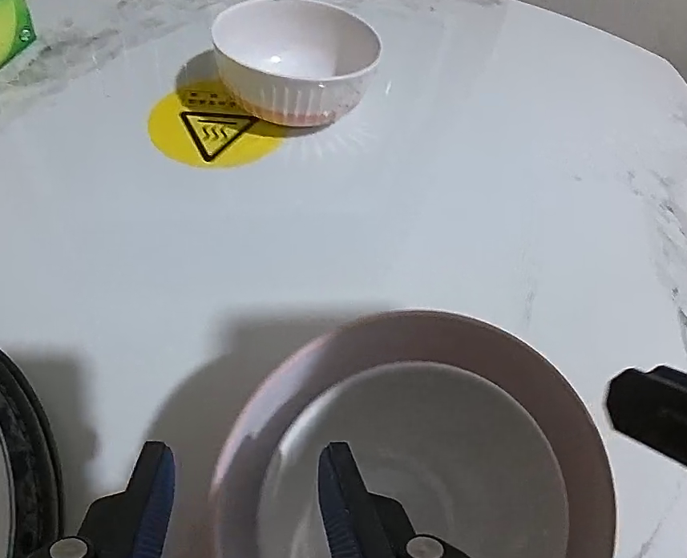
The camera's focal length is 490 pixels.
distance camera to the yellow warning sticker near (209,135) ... 32.1 centimetres.
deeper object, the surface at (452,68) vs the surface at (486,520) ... The surface at (452,68).
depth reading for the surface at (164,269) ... 26.0 centimetres.
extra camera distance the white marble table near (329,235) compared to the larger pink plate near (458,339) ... 11.4 centimetres.
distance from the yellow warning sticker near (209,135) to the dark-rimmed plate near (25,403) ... 21.5 centimetres.
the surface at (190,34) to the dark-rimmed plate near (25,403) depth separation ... 20.7 centimetres.
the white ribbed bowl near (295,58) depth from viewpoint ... 36.0 centimetres.
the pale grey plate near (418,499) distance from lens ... 16.8 centimetres.
